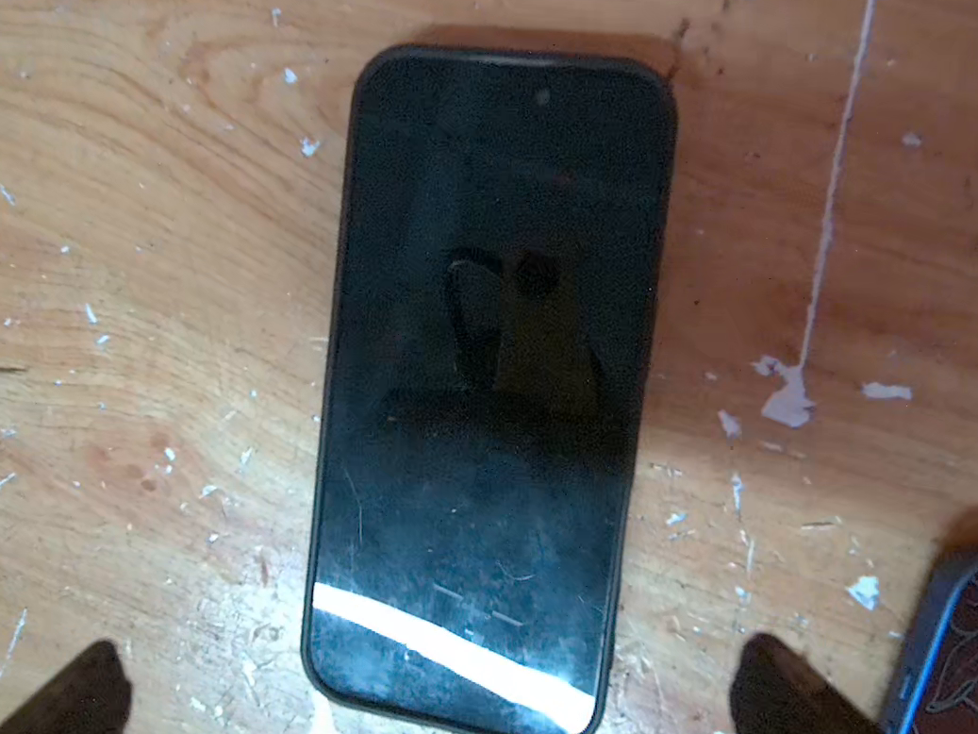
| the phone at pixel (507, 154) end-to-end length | 151 mm |
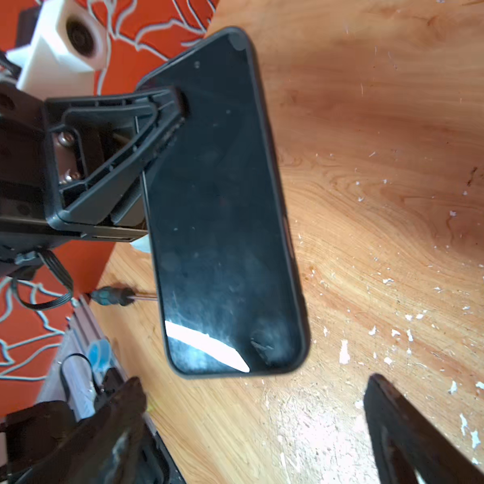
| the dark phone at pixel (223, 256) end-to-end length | 142 mm |
